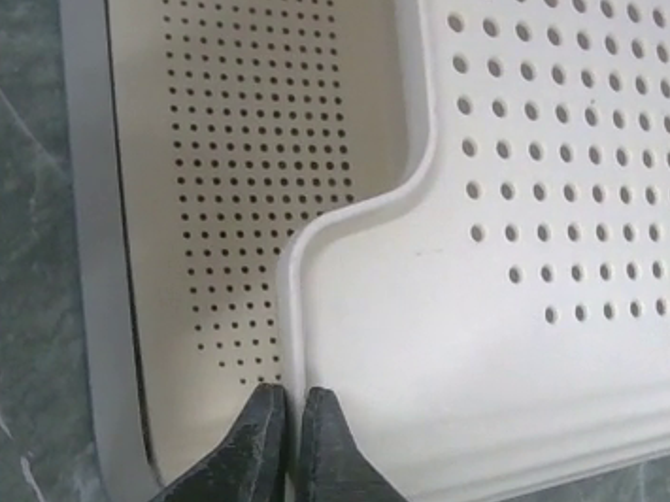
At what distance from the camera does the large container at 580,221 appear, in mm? 190 mm.
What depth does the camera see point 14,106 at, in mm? 395 mm.
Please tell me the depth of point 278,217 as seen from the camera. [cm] 38.8 cm.
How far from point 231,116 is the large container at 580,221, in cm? 23.6 cm.
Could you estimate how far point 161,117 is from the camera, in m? 0.371 m.
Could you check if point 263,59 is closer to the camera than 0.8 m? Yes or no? Yes.
